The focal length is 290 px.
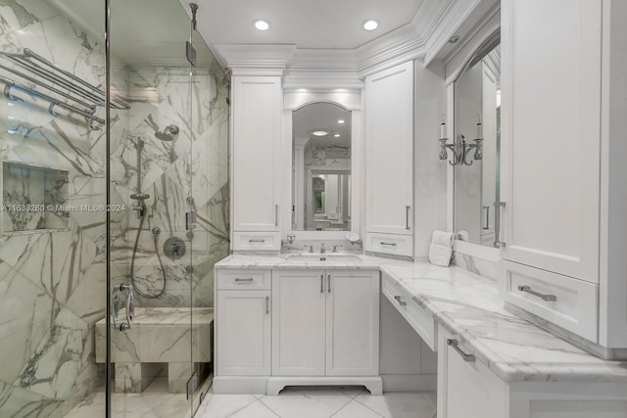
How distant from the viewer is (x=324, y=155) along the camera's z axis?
2.71 meters

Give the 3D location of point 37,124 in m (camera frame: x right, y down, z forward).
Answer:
(-1.02, -0.31, 1.09)

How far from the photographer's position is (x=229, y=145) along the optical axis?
259cm

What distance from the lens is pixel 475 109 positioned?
1866 mm

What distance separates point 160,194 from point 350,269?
1319mm

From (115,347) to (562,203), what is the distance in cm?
181

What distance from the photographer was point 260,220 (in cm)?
246

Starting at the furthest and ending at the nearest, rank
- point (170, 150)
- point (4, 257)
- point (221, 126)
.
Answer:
point (221, 126)
point (170, 150)
point (4, 257)

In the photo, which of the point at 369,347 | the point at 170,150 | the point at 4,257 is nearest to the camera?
the point at 4,257

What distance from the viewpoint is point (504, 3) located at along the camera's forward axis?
3.97 feet

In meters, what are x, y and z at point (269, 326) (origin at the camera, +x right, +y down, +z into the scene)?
(-0.31, 0.84, 2.10)

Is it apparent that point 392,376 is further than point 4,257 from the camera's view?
Yes

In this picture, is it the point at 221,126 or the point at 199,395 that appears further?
the point at 221,126

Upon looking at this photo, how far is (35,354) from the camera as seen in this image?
1148mm

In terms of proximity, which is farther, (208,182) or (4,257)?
(208,182)

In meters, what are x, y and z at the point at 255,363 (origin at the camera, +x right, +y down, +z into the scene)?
(-0.42, 1.11, 2.10)

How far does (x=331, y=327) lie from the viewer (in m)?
2.10

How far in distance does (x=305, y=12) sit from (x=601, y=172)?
1933 millimetres

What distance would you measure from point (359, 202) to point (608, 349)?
6.52 feet

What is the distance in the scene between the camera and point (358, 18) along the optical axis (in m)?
2.07

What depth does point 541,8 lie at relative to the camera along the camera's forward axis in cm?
100

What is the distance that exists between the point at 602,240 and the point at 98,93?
1.84 meters

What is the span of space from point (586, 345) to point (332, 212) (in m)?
1.99
